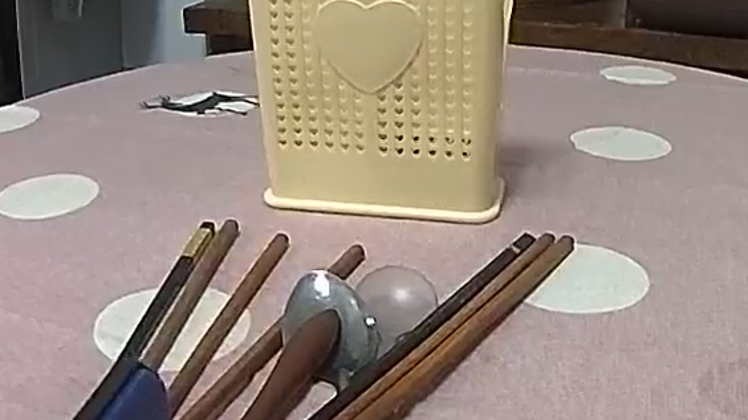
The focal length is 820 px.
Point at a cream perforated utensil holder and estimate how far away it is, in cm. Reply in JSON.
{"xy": [378, 27], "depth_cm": 40.5}
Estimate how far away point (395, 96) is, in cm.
41.9
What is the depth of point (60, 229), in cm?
40.5
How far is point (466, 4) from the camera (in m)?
0.398
